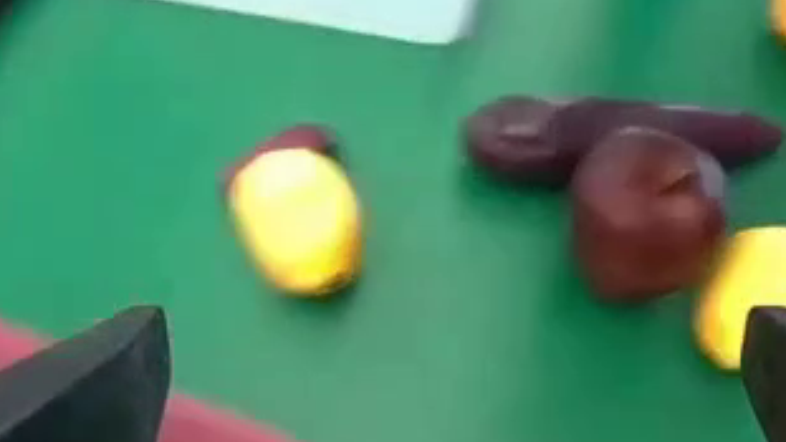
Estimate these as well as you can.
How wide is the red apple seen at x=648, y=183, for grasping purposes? 2.3 in
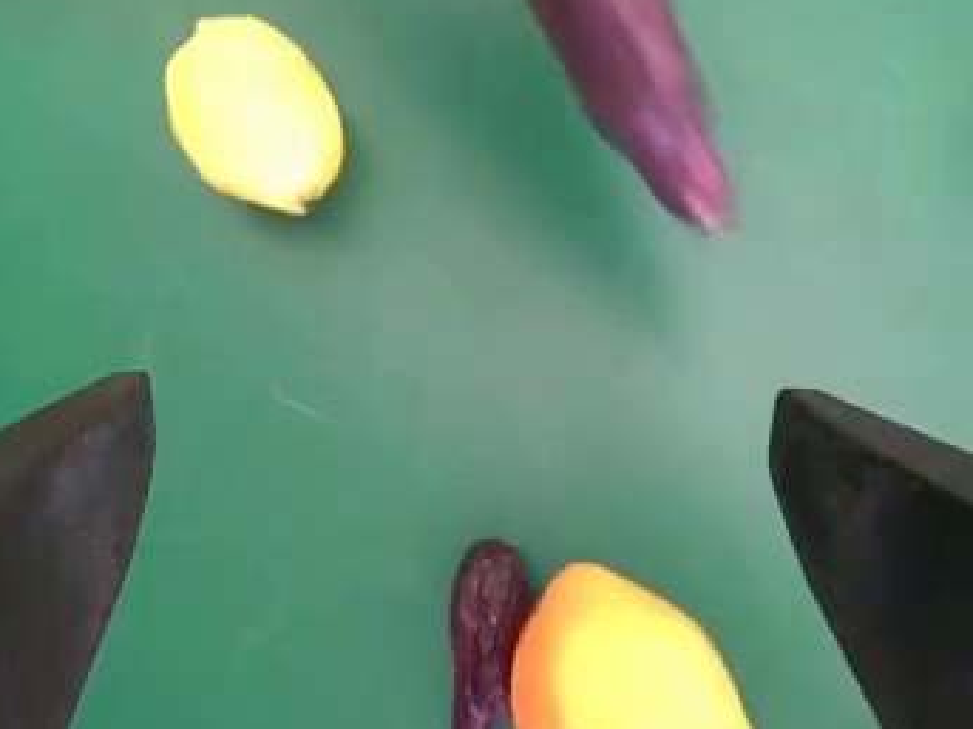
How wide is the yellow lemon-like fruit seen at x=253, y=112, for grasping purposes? 2.5 in
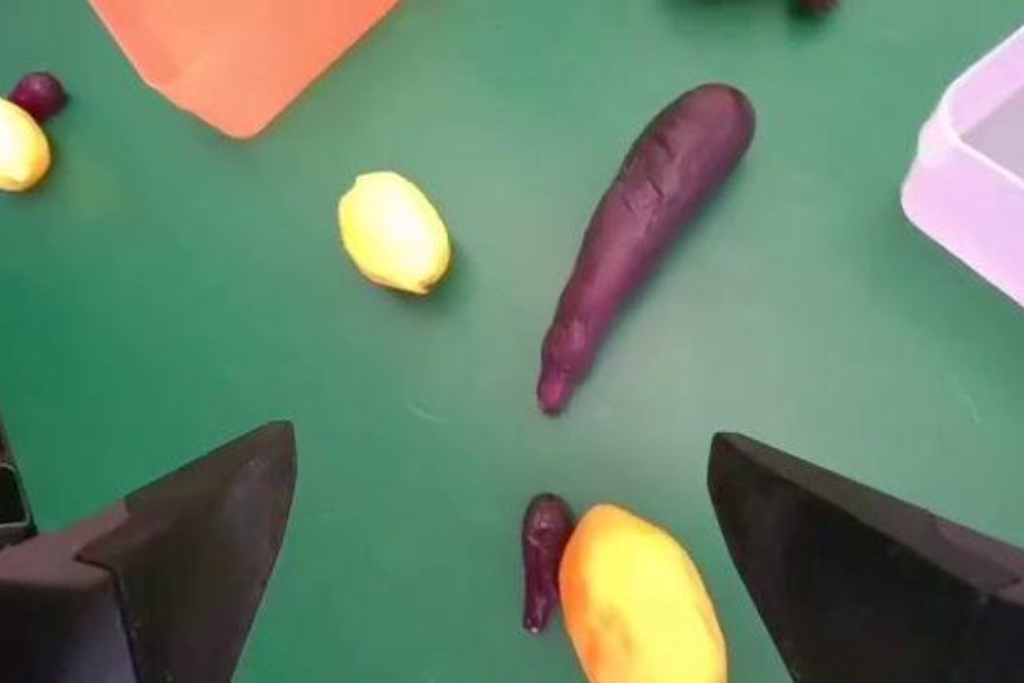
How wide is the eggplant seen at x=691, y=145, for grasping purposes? 1.3 in
